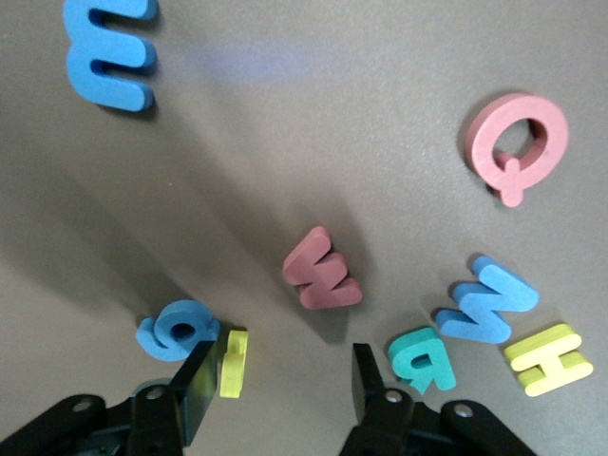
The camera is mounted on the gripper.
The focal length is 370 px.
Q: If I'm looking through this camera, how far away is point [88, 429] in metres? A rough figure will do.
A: 0.10 m.
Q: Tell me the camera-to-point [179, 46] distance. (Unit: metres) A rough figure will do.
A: 0.12 m.
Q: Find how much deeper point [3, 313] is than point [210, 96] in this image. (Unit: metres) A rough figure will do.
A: 0.04 m.
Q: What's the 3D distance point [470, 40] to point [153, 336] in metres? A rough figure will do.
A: 0.17 m.
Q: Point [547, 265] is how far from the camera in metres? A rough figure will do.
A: 0.16 m.
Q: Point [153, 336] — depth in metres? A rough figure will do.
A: 0.16 m.
